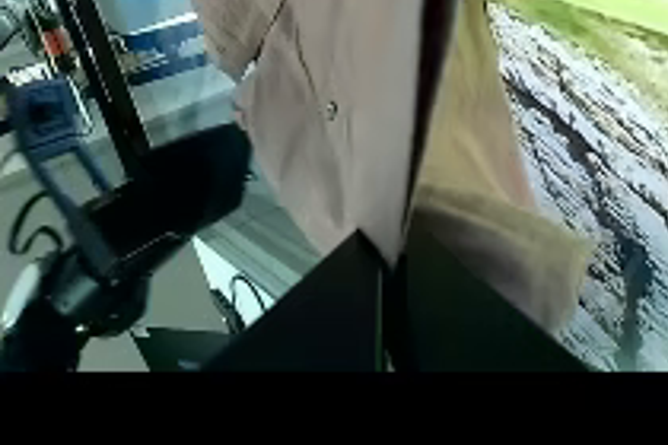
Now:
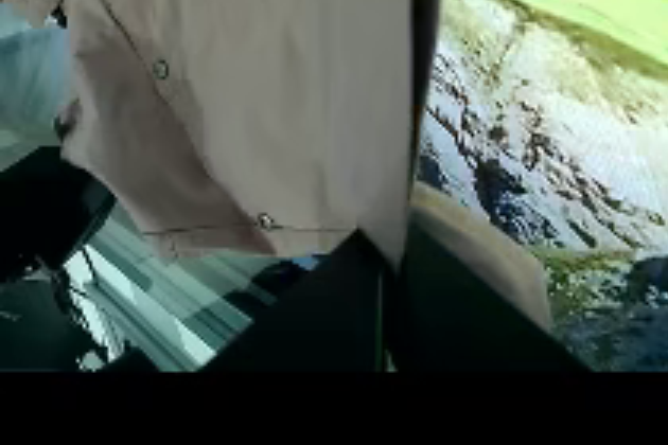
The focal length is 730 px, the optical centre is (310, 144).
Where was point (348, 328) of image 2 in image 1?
on the gripper
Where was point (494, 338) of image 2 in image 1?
on the gripper
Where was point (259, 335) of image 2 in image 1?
on the gripper
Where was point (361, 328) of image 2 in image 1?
on the gripper
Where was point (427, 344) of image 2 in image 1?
on the gripper
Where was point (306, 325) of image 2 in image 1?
on the gripper
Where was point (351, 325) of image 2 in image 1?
on the gripper
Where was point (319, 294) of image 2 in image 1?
on the gripper
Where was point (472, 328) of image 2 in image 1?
on the gripper
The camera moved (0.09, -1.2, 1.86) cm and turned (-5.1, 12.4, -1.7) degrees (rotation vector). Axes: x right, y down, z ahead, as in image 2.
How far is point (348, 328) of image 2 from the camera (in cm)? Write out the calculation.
Same point in image 1: it moves with the camera, so can't triangulate
Depth ≈ 10.9 cm
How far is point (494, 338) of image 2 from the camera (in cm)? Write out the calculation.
Same point in image 1: it moves with the camera, so can't triangulate
Depth ≈ 10.6 cm
